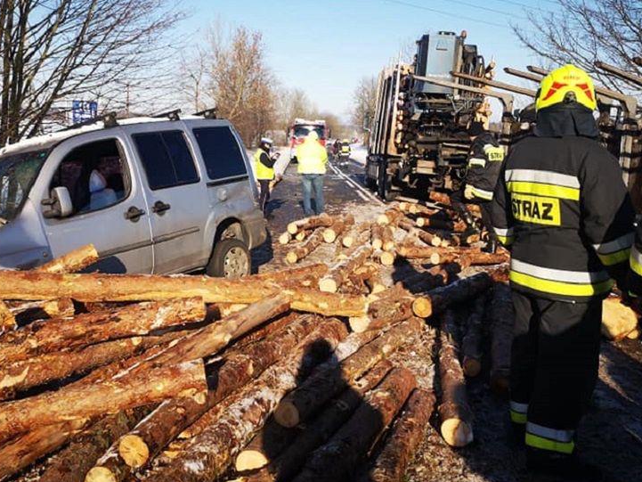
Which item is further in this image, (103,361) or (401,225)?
(401,225)

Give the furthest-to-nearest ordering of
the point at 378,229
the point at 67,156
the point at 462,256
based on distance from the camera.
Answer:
1. the point at 378,229
2. the point at 462,256
3. the point at 67,156

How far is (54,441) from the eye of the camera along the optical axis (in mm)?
3184

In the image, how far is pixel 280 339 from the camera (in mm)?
4290

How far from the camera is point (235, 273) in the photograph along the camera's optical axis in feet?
22.3

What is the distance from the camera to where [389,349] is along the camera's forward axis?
188 inches

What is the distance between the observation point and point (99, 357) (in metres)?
3.63

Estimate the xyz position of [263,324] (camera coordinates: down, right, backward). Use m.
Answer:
(0.69, -0.49, -4.55)

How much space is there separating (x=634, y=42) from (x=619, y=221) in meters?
13.6

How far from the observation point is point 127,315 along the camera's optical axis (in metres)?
3.81

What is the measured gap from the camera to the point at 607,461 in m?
3.70

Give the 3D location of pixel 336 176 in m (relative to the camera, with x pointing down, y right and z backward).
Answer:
(-3.05, 0.69, -25.61)

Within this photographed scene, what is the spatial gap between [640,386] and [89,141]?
17.8ft

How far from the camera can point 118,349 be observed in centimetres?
374

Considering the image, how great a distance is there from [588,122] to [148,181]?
4.09 m

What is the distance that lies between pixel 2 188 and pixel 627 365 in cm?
603

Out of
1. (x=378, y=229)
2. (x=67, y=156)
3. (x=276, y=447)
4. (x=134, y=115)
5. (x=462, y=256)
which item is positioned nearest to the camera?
(x=276, y=447)

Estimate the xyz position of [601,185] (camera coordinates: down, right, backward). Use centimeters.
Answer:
(-32, 157, -314)

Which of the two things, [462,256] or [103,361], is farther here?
[462,256]

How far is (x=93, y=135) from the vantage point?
5210mm

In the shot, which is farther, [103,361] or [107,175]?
[107,175]

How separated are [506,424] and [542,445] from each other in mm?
757

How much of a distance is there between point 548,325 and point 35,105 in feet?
30.6
